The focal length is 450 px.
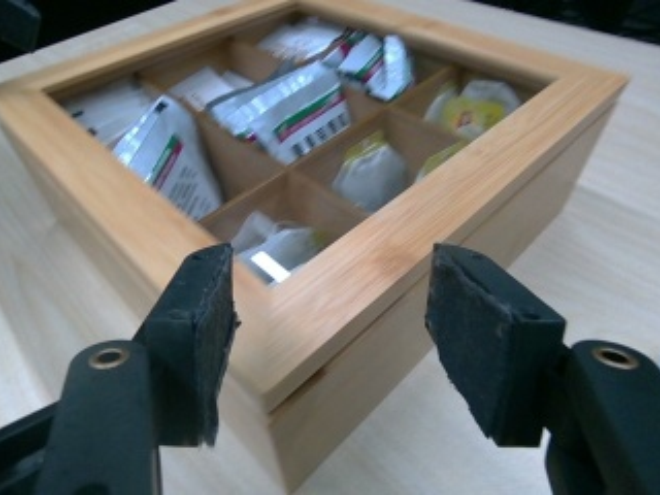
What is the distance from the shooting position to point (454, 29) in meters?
0.272

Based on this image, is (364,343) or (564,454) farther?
(364,343)

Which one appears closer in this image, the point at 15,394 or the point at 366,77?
the point at 15,394

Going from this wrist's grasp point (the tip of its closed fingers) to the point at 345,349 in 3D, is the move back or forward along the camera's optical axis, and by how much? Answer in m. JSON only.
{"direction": "forward", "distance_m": 0.022}

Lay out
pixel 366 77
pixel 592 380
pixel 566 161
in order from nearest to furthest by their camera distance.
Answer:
pixel 592 380, pixel 566 161, pixel 366 77

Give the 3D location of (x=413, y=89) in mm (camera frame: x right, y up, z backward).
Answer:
(44, 83, -241)

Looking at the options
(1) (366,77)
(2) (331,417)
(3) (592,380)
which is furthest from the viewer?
(1) (366,77)

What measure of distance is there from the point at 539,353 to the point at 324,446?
0.401ft

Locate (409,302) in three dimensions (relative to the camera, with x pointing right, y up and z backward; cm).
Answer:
(2.7, -1.9, -15.5)

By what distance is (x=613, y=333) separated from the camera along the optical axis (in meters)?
0.228

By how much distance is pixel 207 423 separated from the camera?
0.235 feet

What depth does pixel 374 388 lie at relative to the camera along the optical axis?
0.594ft

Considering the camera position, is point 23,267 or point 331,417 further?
point 23,267

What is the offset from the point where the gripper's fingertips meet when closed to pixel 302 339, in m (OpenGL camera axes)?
(-0.007, -0.018, -0.005)

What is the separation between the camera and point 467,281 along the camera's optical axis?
84 millimetres

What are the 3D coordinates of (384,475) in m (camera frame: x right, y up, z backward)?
(0.021, -0.091, -0.181)

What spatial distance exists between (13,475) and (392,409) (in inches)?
6.52

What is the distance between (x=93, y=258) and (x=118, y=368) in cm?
20.5

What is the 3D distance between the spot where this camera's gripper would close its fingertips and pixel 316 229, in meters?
0.084

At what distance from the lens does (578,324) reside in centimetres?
23.1

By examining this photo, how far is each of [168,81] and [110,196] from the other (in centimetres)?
15.0

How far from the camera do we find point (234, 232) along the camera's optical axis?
18.5 cm

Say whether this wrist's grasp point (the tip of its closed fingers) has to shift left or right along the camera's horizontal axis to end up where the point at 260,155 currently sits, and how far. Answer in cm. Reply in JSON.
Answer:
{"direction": "left", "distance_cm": 3.1}

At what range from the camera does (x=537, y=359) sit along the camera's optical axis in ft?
0.235

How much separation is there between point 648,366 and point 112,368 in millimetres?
76

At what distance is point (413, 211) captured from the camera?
15.4 centimetres

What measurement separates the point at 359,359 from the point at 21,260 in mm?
229
